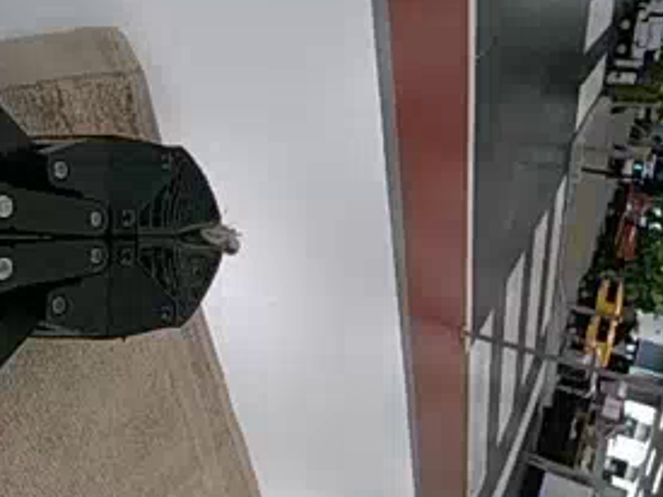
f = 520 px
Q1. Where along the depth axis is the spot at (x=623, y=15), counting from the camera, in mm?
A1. Approximately 7536 millimeters.

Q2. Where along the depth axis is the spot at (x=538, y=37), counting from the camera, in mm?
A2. Approximately 3847 millimeters.

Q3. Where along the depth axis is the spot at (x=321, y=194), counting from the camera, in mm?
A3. Approximately 373 millimeters.

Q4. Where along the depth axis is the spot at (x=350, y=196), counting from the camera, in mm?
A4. Approximately 404 millimeters.

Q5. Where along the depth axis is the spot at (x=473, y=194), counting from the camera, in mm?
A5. Approximately 3289 millimeters.

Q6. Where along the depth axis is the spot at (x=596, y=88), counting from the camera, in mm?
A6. Approximately 6882 millimeters.

